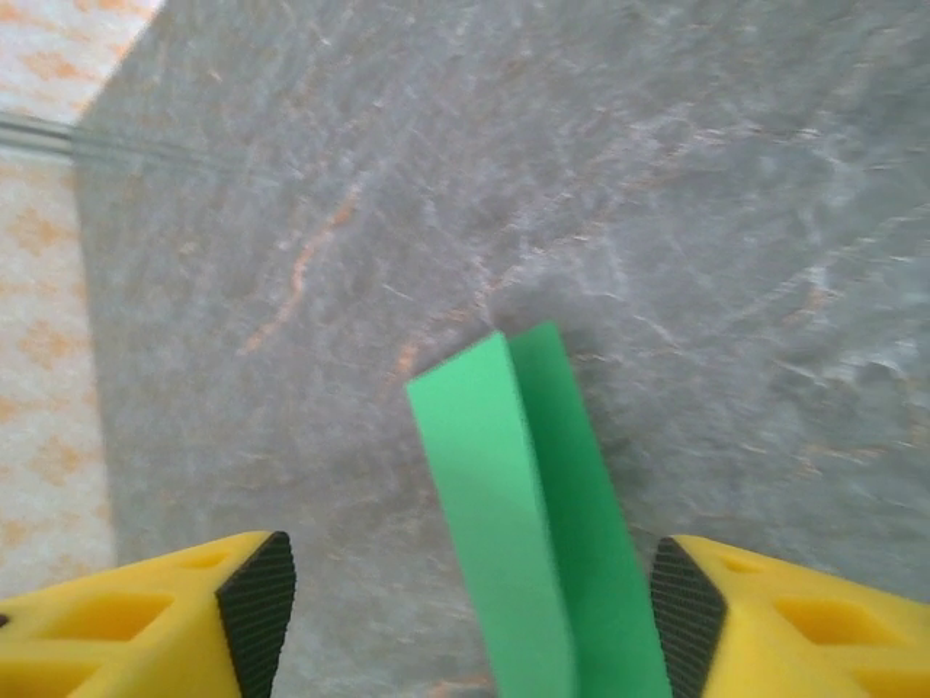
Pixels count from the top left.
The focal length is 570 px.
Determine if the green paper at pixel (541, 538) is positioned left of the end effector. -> no
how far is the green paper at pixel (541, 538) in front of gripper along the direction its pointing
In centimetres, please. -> 11.5cm
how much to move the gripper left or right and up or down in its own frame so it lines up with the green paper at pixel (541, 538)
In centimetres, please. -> 3.0cm right, then 11.0cm down
